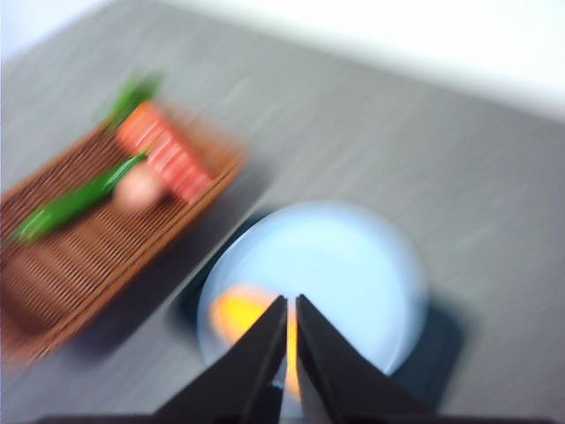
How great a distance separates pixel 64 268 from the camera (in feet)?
1.416

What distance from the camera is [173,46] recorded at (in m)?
0.732

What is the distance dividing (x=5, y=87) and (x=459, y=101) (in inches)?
29.19

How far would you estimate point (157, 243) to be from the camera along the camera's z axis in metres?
0.387

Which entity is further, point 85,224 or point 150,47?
point 150,47

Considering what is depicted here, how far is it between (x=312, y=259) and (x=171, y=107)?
353 millimetres

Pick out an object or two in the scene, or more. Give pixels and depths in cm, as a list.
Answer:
- pale blue plate (353, 265): 42.9 cm

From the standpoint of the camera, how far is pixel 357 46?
67.2 cm

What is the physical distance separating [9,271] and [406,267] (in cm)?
43.0

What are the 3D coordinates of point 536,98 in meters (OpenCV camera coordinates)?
(0.348, -0.159, 0.565)

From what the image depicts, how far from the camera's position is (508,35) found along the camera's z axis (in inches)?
20.52

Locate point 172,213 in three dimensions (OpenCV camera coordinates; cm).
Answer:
(-14.0, 0.3, 47.7)

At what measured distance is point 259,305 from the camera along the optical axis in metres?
0.368

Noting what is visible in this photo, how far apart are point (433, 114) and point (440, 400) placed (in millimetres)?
397

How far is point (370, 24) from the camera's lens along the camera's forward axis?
62.4cm

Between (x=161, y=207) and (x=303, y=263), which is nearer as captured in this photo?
(x=303, y=263)

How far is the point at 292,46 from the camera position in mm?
718

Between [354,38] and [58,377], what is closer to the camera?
[58,377]
